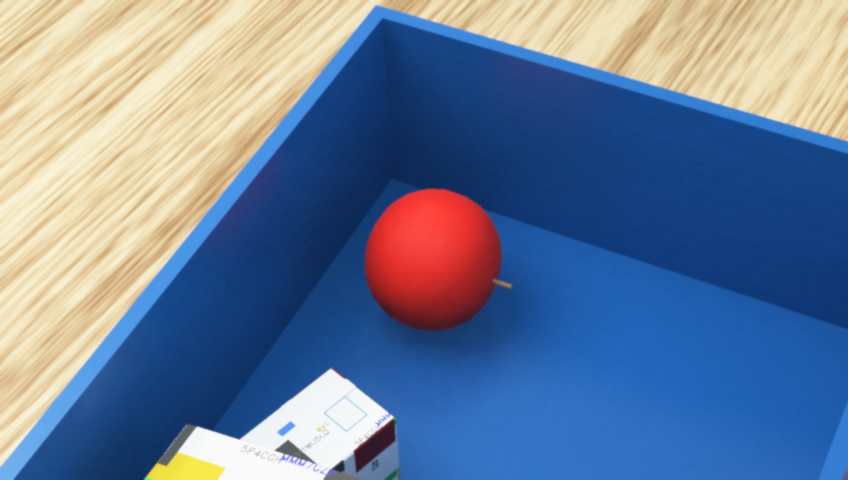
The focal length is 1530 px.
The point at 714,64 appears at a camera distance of 942mm.
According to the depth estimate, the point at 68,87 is 943mm from the camera.
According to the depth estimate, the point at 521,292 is 813mm from the camera.
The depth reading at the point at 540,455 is 741mm.
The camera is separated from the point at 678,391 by 766mm.
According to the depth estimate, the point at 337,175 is 801mm from the camera.
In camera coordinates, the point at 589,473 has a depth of 733mm.
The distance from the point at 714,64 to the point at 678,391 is 261mm.
